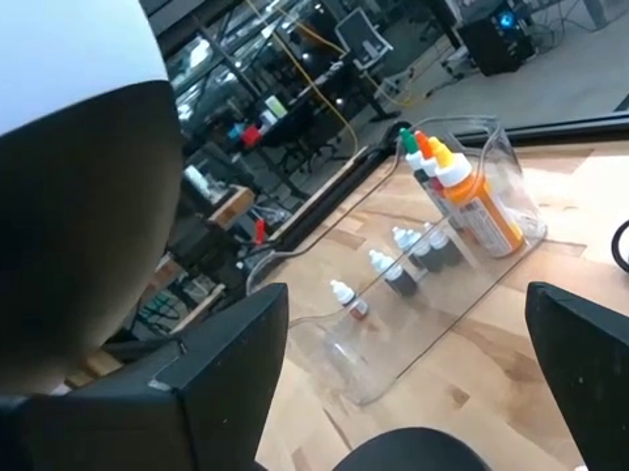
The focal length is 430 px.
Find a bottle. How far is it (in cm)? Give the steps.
Position in the image: (490, 224)
Edges: (437, 146), (510, 253)
Size in the image = √((510 − 437)² + (253 − 146)²) = 130 px
Actual size ≈ 11.2 cm
Distance = focal length × actual size ÷ size in the image = 430 × 11.2 ÷ 130 = 37.0 cm
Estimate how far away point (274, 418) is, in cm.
41.5
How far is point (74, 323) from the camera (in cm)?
11.1
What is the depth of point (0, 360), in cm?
9.6
